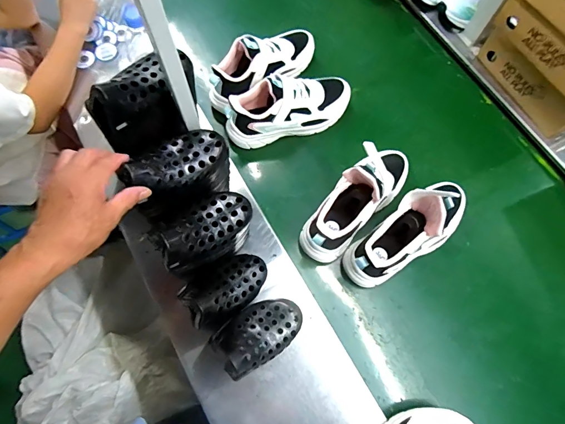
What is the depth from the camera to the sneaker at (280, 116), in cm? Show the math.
Edges: (225, 122), (351, 90)
Real size across the line of sight ≈ 25.7 cm
Size in pixels = sqrt((351 - 225)^2 + (122 - 90)^2) = 130 px
Focal length ≈ 360 px
Distance from the camera = focal length * real size / size in pixels = 360 * 25.7 / 130 = 71.2 cm
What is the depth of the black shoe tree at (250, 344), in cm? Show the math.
Edges: (224, 354), (299, 308)
Real size across the line of sight ≈ 11.8 cm
Size in pixels = sqrt((299 - 224)^2 + (354 - 308)^2) = 88 px
Distance from the camera = focal length * real size / size in pixels = 360 * 11.8 / 88 = 48.3 cm
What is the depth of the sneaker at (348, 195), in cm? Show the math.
Edges: (395, 150), (314, 261)
Real size across the line of sight ≈ 23.7 cm
Size in pixels = sqrt((395 - 314)^2 + (261 - 150)^2) = 137 px
Distance from the camera = focal length * real size / size in pixels = 360 * 23.7 / 137 = 62.3 cm
